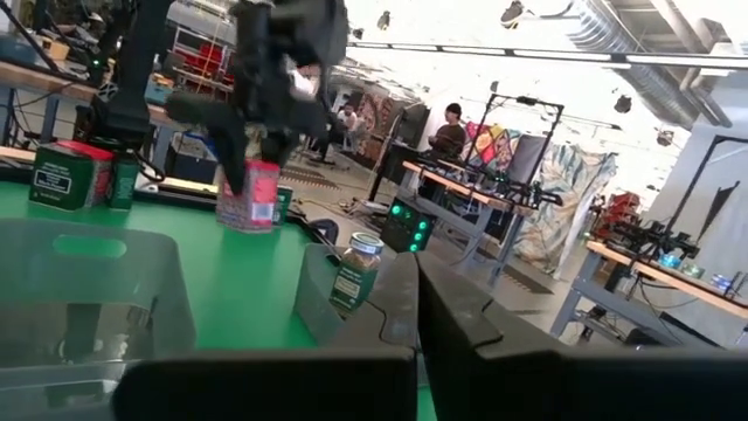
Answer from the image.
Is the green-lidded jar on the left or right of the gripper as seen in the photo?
left
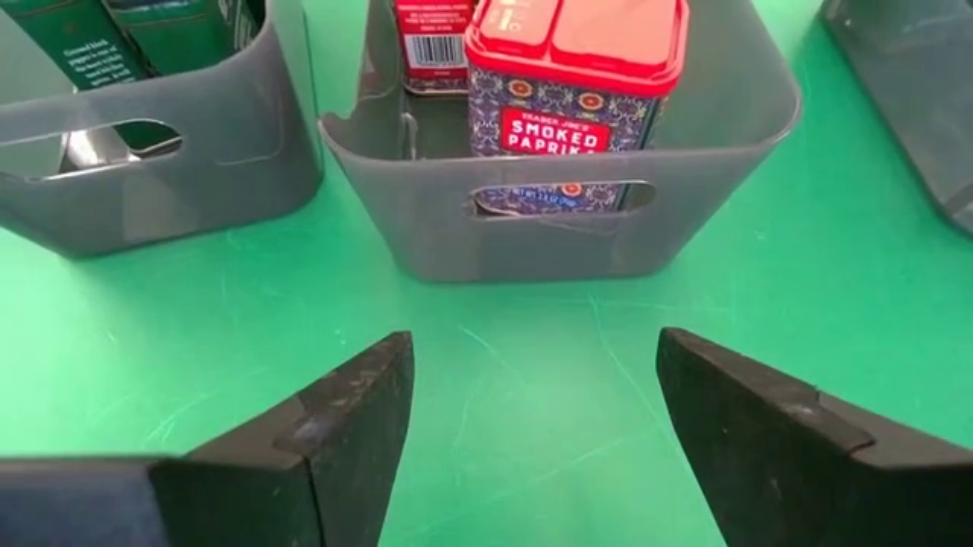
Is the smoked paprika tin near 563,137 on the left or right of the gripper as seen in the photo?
right
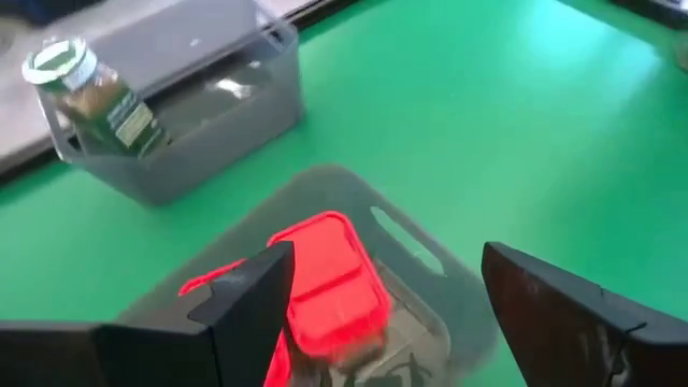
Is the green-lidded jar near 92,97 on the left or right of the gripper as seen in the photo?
left
